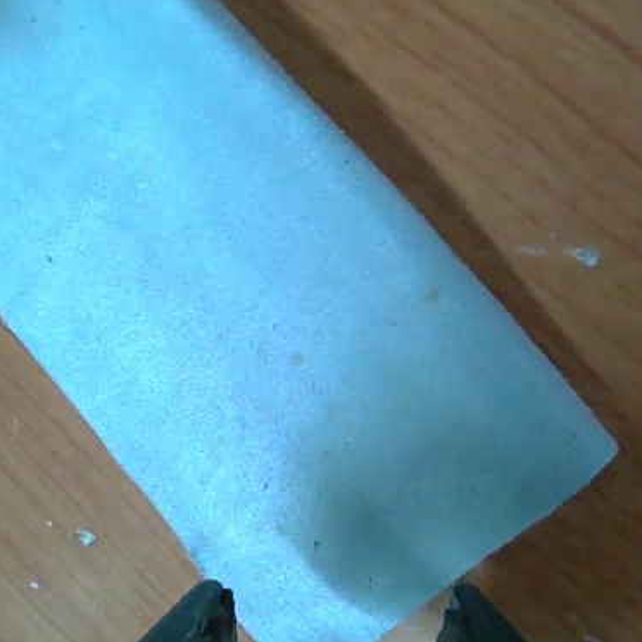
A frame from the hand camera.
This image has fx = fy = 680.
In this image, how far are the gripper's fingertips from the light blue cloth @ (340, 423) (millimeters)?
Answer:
Around 27 mm
